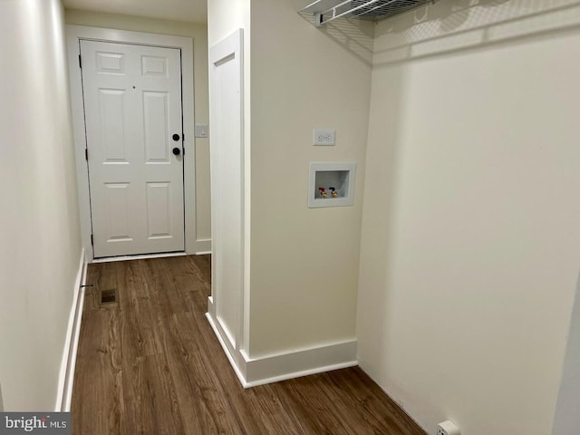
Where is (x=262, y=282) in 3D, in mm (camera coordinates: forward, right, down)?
(2201, -143, 335)

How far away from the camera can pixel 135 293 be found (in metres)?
3.46

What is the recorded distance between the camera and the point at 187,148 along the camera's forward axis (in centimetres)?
430

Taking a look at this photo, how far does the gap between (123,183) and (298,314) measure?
2.64 meters

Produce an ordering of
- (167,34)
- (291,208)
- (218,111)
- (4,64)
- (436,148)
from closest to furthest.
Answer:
(4,64), (436,148), (291,208), (218,111), (167,34)

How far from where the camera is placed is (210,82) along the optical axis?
267 centimetres

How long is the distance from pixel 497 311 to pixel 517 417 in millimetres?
367

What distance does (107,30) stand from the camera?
3834 mm

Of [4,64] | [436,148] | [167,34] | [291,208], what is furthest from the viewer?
[167,34]

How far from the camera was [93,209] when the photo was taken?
162 inches

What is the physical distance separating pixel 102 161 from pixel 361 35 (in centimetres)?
291

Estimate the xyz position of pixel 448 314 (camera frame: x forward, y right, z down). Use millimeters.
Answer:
(1787, 663, 409)

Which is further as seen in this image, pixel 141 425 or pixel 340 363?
pixel 340 363

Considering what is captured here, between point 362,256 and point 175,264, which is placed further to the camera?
point 175,264

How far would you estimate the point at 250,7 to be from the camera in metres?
1.92

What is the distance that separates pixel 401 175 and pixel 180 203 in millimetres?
2918

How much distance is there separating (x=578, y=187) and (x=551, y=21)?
0.52 meters

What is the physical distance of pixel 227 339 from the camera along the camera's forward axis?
8.50 feet

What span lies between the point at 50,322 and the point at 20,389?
637 mm

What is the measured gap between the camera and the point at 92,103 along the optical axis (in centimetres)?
393

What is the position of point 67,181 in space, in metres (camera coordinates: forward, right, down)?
(3.04, -1.59, -0.26)

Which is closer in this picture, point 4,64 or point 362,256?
point 4,64

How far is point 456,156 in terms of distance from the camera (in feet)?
5.58
